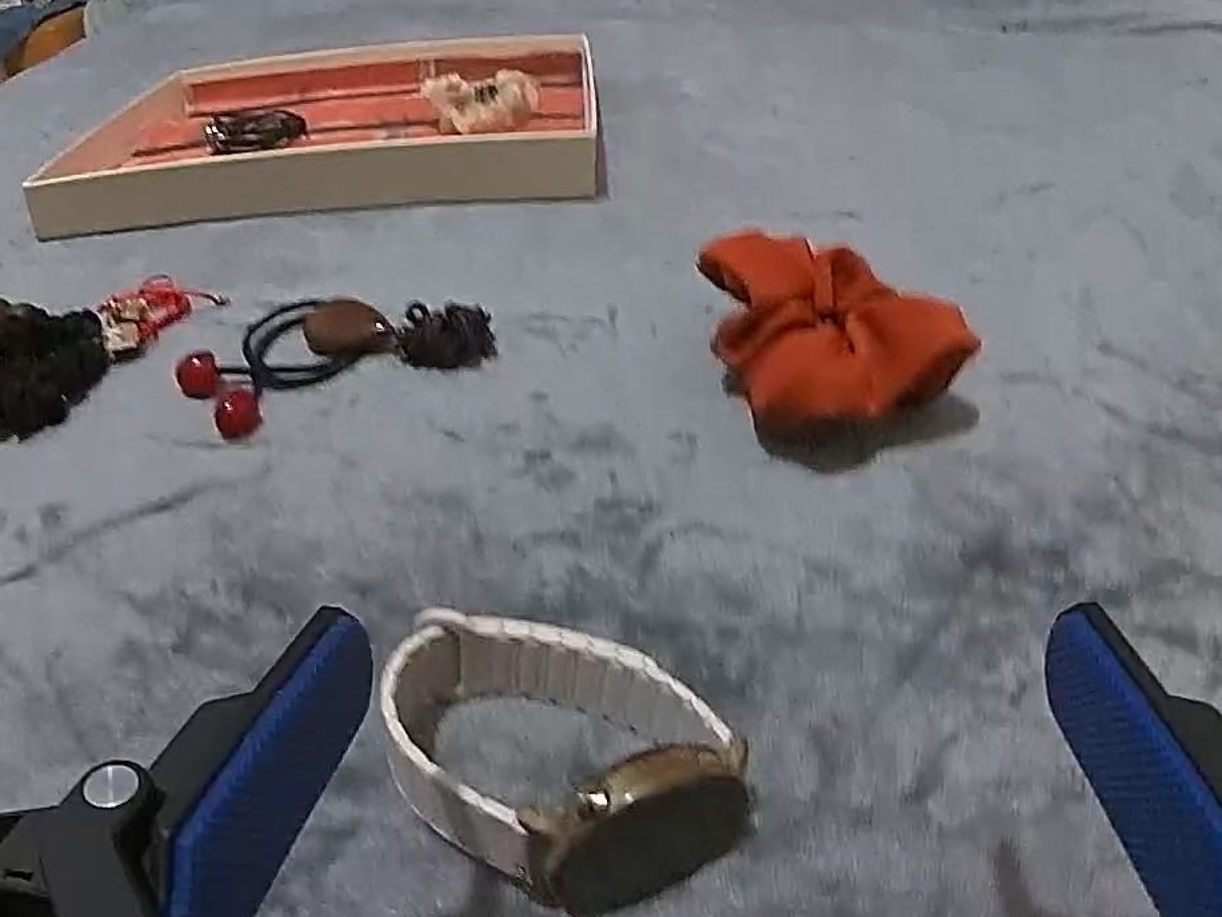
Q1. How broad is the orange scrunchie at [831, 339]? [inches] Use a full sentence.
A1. A grasp on the orange scrunchie at [831, 339] requires a jaw opening of about 2.8 in.

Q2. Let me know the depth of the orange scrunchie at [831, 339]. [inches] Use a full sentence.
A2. Looking through the camera, the orange scrunchie at [831, 339] is about 9.7 in away.

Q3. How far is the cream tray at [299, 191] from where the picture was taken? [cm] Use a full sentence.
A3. The cream tray at [299, 191] lies at roughly 37.1 cm from the camera.

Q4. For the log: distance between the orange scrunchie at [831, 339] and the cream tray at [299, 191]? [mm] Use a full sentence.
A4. As the crow flies, the orange scrunchie at [831, 339] to the cream tray at [299, 191] is 283 mm.

